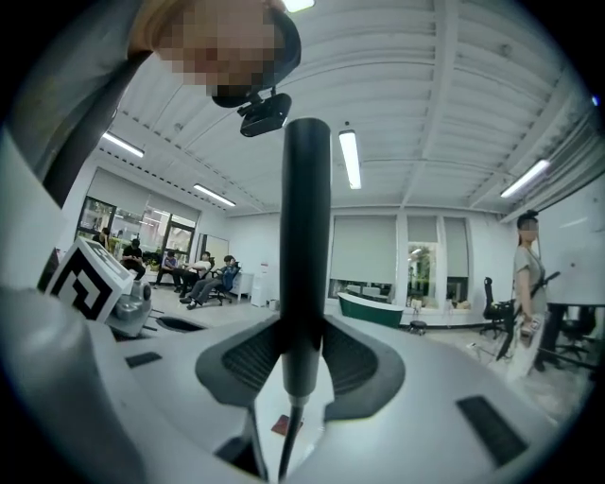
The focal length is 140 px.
Prompt: Report the depth value at the surface at column 352, row 267. Give it in centimeters. A rough figure will do.
Response: 318 cm

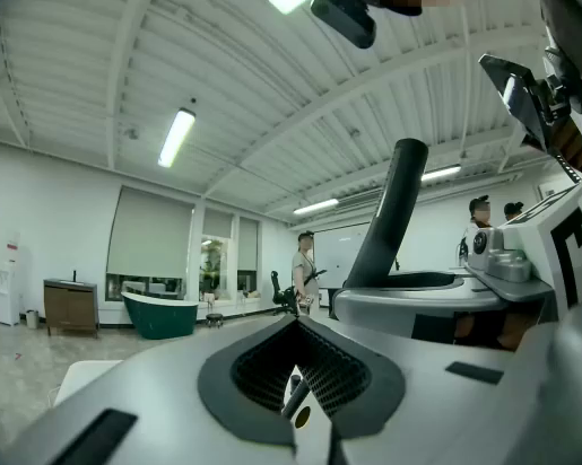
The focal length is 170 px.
Prompt: Report the depth value at the surface at column 157, row 154. Give it in centimeters. A rough figure will do.
Response: 220 cm

